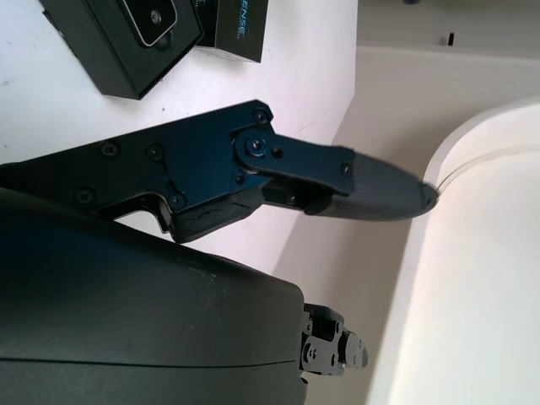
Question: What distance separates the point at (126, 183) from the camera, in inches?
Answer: It's 3.0 inches away.

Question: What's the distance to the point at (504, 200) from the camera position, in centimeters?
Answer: 73.3 centimeters.

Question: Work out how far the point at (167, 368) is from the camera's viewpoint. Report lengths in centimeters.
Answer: Depth: 6.2 centimeters.

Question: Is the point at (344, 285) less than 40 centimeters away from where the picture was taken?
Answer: no

